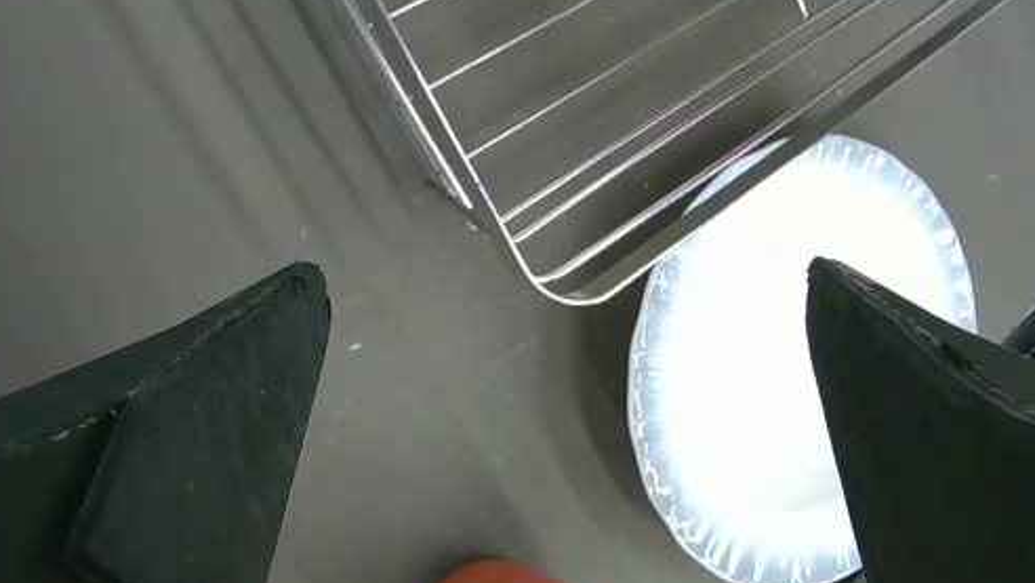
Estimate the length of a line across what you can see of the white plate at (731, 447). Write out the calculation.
Actual span ~ 20.5 cm
Opposite edges: (689, 554), (885, 151)
Span in pixels = sqrt((885 - 689)**2 + (554 - 151)**2) = 448 px
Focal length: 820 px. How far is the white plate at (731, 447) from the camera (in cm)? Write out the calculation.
Distance from the camera = focal length * actual span / span in pixels = 820 * 20.5 / 448 = 37.5 cm
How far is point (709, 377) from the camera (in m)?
0.387
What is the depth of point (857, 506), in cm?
12.2
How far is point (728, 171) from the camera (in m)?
0.356
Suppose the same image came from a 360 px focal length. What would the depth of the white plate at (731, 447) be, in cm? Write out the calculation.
Distance from the camera = focal length * actual span / span in pixels = 360 * 20.5 / 448 = 16.5 cm
